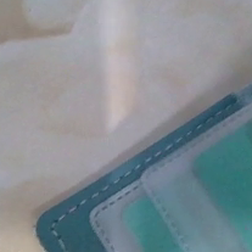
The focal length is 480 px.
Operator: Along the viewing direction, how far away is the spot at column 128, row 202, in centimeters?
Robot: around 11.1 centimetres
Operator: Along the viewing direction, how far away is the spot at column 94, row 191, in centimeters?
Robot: around 11.2 centimetres
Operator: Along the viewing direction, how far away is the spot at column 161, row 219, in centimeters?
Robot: around 11.1 centimetres
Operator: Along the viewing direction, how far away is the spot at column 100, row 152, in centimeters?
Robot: around 11.6 centimetres
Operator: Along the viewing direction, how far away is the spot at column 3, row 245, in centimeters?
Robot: around 10.5 centimetres
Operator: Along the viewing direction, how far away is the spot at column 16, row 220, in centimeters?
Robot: around 10.7 centimetres
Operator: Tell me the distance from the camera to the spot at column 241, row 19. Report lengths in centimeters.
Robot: around 13.5 centimetres
